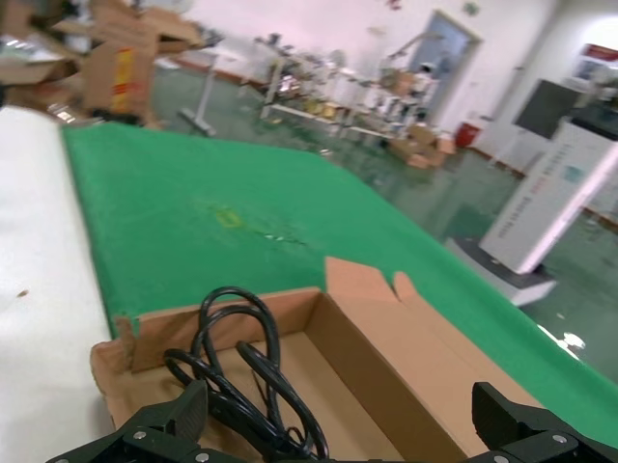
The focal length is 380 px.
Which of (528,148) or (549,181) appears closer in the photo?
(549,181)

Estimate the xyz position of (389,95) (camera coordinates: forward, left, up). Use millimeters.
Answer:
(4743, -987, 1747)

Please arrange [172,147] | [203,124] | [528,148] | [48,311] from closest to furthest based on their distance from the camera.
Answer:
[48,311] < [172,147] < [203,124] < [528,148]

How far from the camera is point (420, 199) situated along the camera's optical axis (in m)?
3.61

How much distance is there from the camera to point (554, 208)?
78.77 inches

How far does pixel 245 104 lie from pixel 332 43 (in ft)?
4.49

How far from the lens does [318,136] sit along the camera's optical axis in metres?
4.28

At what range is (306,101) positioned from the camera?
4.53 meters

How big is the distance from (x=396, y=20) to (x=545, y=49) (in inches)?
102.71

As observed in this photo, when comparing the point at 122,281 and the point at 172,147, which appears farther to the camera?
the point at 172,147

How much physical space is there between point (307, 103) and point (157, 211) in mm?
4334

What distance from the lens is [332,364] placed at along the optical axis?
36.2 centimetres

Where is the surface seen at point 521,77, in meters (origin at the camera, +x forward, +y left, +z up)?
(5.925, -3.336, 2.475)

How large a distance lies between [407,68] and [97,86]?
186.50 inches

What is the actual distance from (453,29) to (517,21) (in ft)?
3.69

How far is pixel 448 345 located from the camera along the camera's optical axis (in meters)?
0.46

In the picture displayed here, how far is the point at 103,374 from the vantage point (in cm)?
23.7

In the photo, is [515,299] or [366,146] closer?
[515,299]

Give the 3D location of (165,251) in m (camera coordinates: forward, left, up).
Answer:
(0.417, 0.161, -0.019)

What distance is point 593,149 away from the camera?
6.138 feet

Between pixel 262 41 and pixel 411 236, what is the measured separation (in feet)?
14.23

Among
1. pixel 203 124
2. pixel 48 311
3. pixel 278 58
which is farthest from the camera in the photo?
pixel 278 58

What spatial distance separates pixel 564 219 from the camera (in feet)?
6.63
